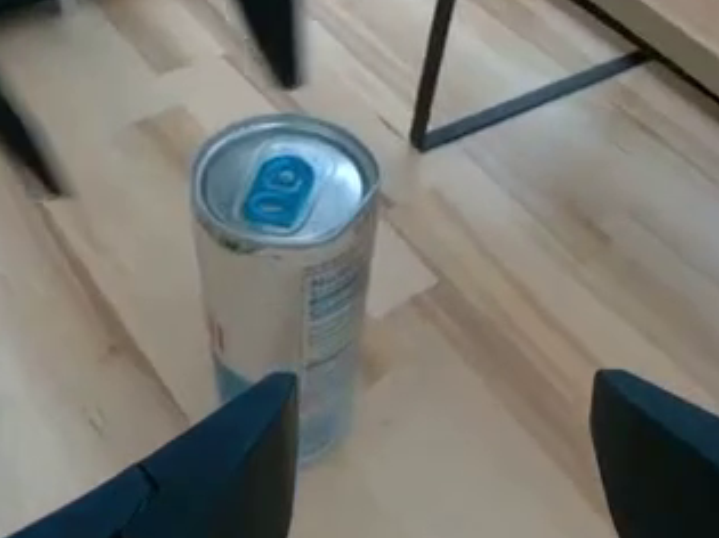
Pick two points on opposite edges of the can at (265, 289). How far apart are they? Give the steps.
Actual size ≈ 4.7 cm
Edge pixels: (202, 289), (366, 289)
Apparent size = 366 - 202 = 164 px
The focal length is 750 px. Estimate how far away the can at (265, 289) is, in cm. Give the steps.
Depth = focal length * actual size / apparent size = 750 * 4.7 / 164 = 21.5 cm
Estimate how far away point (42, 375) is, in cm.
30.4
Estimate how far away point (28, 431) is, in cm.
28.8
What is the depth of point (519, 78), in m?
0.471
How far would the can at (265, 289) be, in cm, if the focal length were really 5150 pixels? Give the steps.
Depth = focal length * actual size / apparent size = 5150 * 4.7 / 164 = 147.6 cm
